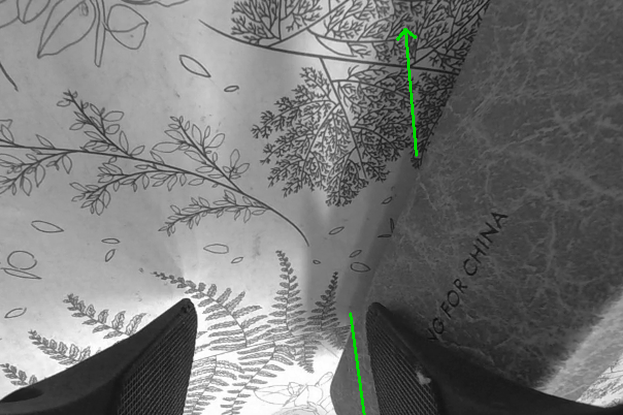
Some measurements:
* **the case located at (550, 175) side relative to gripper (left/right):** Right
